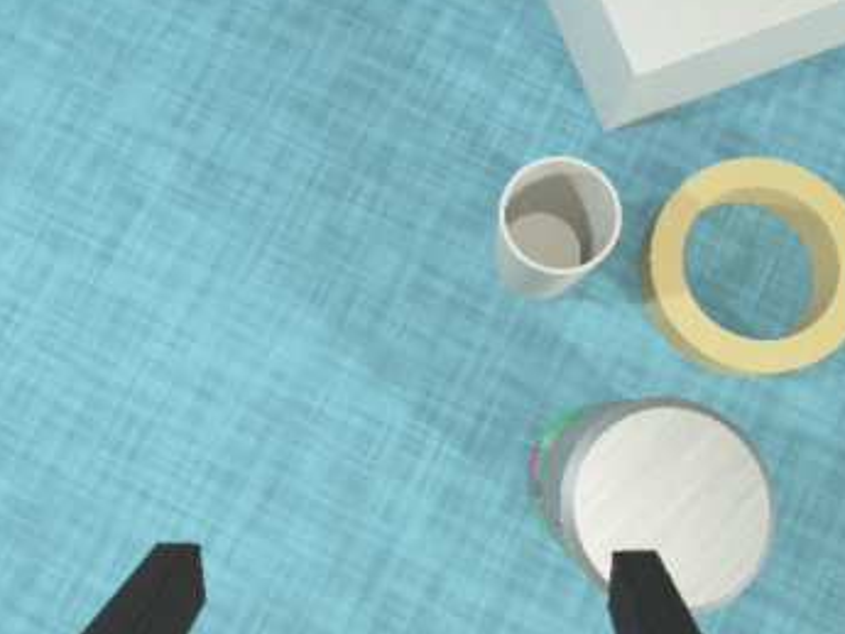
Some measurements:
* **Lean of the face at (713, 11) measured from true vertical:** 90°
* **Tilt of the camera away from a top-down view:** 9°
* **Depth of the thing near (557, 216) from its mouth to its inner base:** 6.6 cm
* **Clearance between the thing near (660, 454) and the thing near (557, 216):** 5.5 cm
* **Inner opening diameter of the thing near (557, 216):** 4.7 cm
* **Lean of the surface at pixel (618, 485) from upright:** 90°
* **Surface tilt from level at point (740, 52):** 90°
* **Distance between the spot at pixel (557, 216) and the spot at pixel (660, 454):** 15.5 cm
